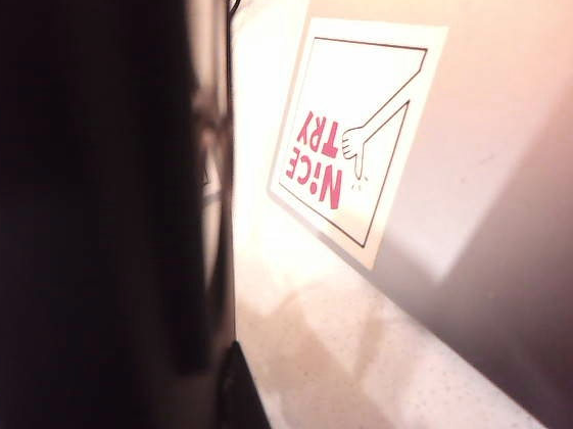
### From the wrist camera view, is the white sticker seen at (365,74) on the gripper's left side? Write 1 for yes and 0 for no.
0

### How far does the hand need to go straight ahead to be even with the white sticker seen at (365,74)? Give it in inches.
4.9

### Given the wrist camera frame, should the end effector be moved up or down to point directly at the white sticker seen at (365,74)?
up

